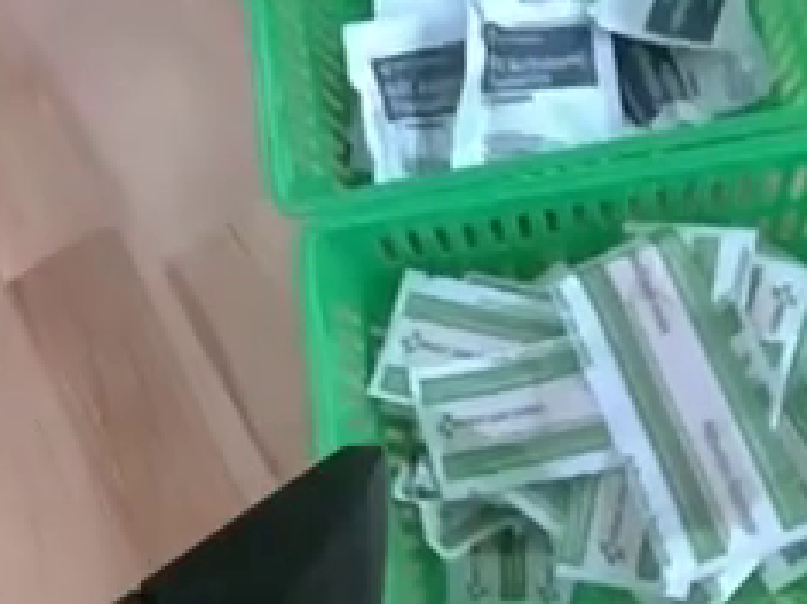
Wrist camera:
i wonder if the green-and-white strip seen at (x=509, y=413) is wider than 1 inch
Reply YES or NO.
YES

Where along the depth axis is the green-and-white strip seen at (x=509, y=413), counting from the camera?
Approximately 0.27 metres.

